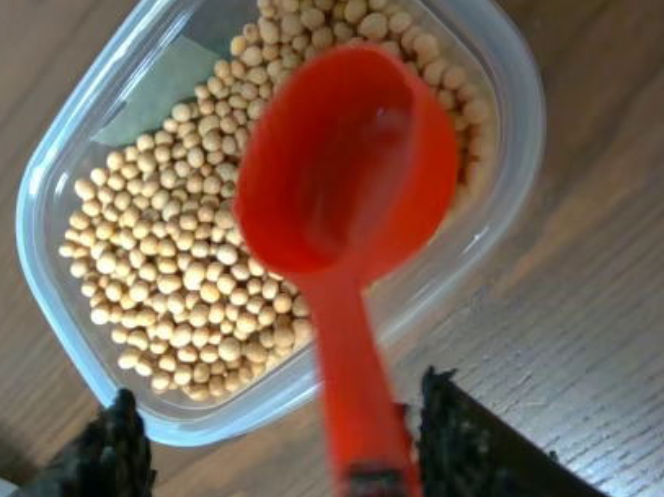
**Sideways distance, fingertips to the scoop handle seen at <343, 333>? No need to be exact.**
Right 2cm

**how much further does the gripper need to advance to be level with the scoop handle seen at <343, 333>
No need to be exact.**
Approximately 3cm

